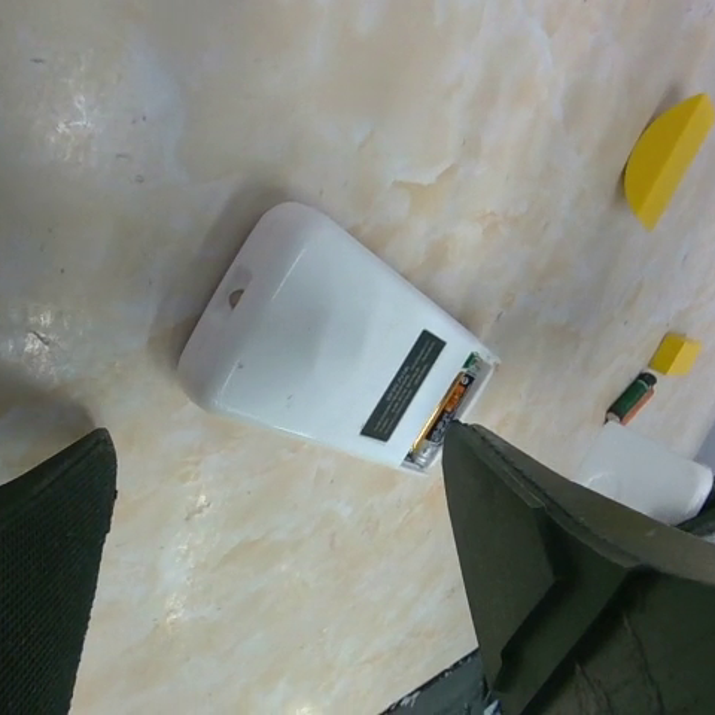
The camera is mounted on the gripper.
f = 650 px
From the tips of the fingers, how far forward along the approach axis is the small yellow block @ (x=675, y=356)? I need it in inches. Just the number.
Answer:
7.4
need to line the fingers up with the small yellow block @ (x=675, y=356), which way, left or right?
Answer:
right
